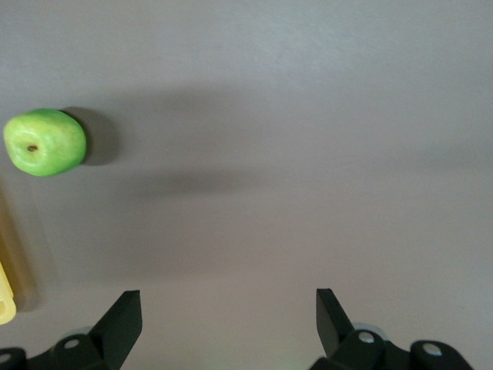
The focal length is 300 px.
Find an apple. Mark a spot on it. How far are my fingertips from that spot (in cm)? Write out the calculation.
Where the fingertips would meet: at (228, 294), depth ~ 16.4 cm
Apple: at (45, 140), depth ~ 33.2 cm
Forward = object depth - fingertip depth = 33.2 - 16.4 = 16.8 cm
Right of the fingertips ~ -21.8 cm
Down from the fingertips ~ -11.1 cm
Total distance = sqrt(forward**2 + right**2 + down**2) = sqrt(16.8**2 + (-21.8)**2 + (-11.1)**2) = 29.7 cm
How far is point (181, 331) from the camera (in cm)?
52.9
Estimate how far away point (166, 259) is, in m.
0.47
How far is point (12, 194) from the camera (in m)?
0.43
